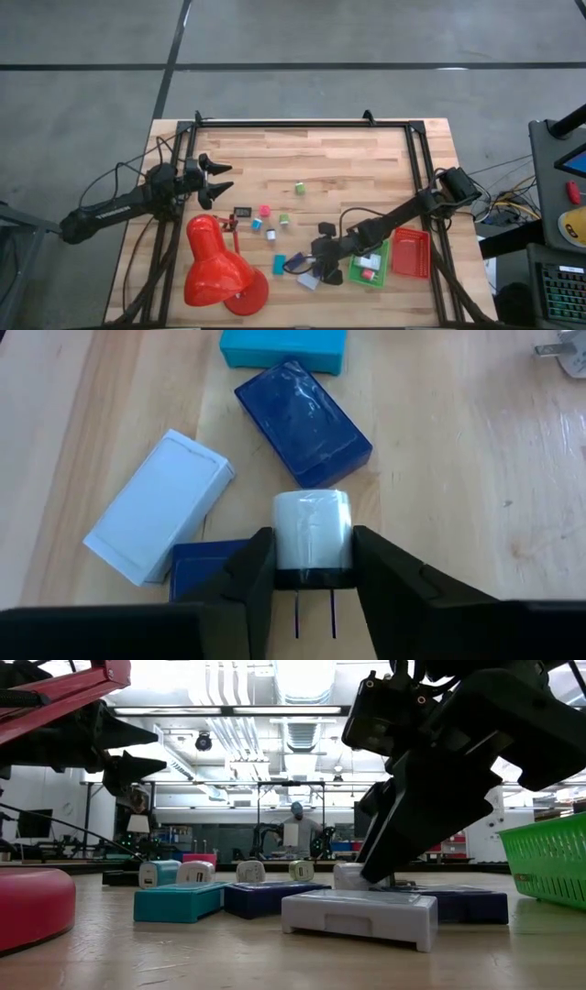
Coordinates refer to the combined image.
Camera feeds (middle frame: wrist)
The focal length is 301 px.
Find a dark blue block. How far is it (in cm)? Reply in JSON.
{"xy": [304, 422], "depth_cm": 12.9}
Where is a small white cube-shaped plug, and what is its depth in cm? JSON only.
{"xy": [312, 532], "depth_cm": 9.7}
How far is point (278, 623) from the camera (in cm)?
12.1
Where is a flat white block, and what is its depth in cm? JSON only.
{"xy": [158, 517], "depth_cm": 12.4}
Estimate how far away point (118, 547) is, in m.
0.121
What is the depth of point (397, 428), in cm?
14.1
